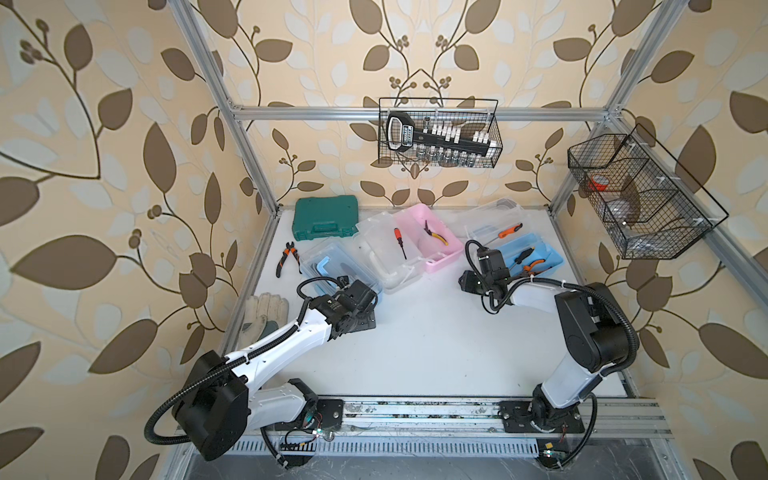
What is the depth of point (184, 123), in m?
0.76
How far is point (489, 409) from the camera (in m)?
0.77
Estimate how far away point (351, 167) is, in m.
1.10
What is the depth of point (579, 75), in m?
0.85
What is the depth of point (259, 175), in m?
1.12
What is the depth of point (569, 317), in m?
0.50
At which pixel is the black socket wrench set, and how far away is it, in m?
(435, 146), 0.882 m
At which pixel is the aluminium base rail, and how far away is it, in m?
(412, 428), 0.745 m
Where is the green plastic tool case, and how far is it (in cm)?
(316, 217), 115.8 cm
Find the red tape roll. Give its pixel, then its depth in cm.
(599, 183), 81.9 cm
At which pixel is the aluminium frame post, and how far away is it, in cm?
(210, 65), 82.4 cm
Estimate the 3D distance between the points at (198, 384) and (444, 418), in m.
0.60
